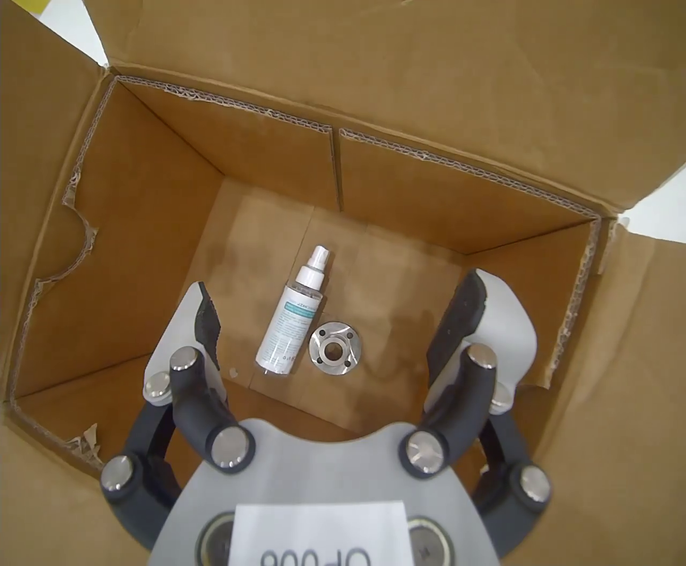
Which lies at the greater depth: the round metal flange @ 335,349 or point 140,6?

round metal flange @ 335,349

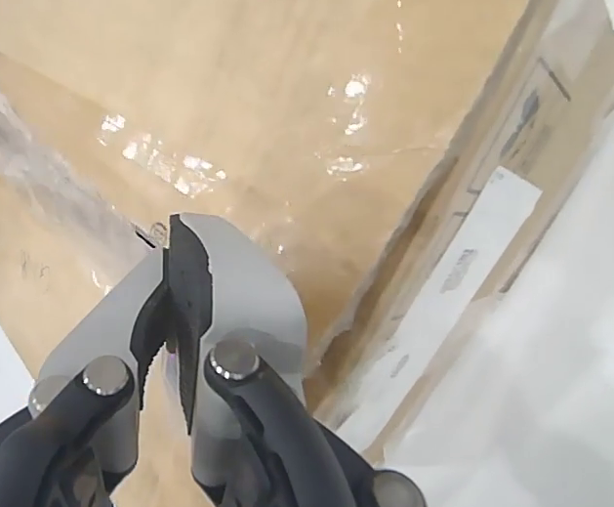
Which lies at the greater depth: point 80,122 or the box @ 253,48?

point 80,122

